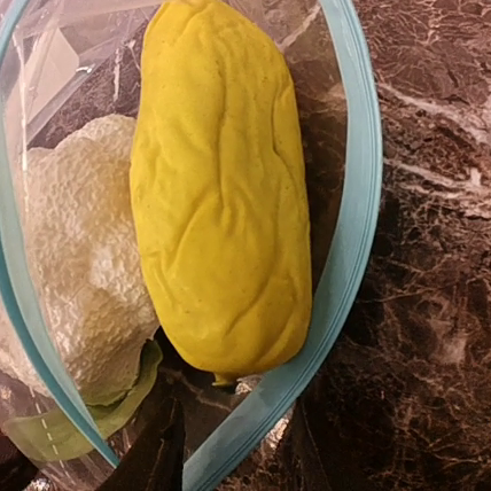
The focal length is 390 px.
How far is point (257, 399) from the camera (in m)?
0.117
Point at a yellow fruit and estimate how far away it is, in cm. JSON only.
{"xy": [218, 187], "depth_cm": 8.9}
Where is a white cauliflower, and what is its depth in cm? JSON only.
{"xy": [95, 306], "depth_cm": 10.8}
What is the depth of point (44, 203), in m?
0.110
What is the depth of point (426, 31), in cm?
11.3
